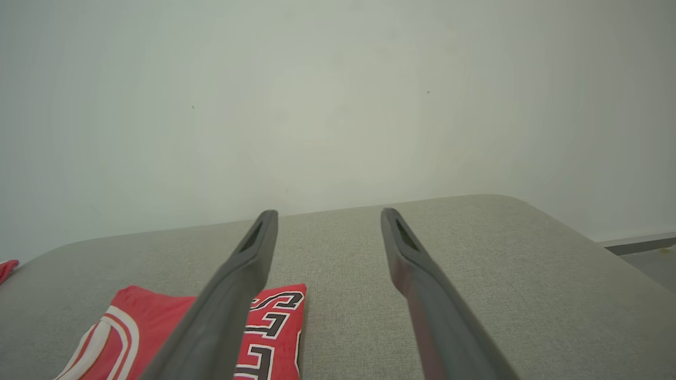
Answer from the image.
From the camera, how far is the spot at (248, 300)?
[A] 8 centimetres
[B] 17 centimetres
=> A
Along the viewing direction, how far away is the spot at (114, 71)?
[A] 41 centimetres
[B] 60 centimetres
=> B
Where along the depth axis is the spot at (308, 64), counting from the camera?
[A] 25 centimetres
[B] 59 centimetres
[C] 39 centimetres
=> B
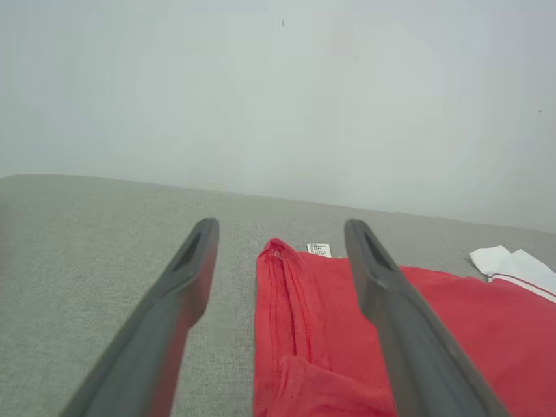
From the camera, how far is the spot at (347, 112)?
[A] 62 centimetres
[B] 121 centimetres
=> A
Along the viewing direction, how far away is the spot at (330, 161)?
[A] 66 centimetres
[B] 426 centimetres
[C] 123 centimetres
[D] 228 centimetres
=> A
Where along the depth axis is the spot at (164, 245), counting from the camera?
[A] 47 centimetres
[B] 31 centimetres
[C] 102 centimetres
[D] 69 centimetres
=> B
